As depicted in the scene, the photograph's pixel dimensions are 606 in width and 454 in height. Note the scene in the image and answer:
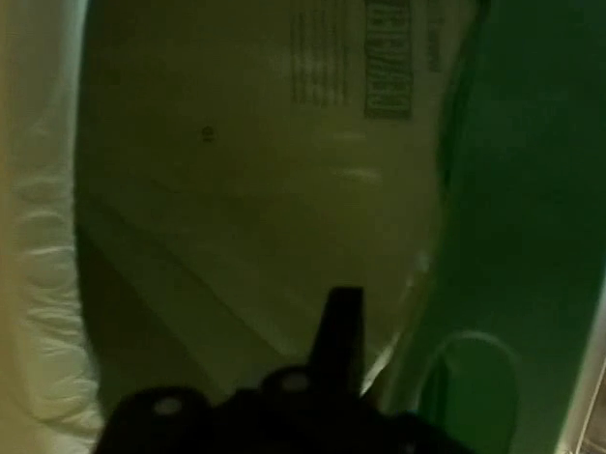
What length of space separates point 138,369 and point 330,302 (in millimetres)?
149

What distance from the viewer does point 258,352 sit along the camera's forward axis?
28.9 centimetres

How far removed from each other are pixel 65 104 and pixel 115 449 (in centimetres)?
6.9

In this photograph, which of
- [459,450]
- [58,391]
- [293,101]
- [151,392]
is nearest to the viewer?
[459,450]

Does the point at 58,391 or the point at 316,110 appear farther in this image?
the point at 316,110

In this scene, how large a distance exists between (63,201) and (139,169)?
0.150m

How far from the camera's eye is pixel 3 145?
0.140m

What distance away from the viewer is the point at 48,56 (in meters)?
0.137

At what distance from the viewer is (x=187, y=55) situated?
0.281m

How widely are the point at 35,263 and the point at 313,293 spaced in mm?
165

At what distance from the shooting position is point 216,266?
0.969ft

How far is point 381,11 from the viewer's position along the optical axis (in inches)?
10.66

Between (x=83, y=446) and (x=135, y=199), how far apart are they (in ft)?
0.449

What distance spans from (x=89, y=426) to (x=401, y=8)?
0.600 feet

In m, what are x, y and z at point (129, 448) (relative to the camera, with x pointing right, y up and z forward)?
(-0.023, -0.030, 0.102)

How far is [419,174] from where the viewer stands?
29.7 cm

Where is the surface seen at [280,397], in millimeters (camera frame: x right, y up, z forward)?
(-3, -27, 113)

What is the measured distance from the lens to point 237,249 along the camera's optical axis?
29.8 centimetres

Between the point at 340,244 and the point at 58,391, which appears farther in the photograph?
the point at 340,244

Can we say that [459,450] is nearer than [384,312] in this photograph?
Yes

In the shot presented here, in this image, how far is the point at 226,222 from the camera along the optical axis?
0.981 feet

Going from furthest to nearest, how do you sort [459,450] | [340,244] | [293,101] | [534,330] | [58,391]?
1. [340,244]
2. [293,101]
3. [58,391]
4. [534,330]
5. [459,450]

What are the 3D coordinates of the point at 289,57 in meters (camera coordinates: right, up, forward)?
(-0.004, 0.065, 0.277)
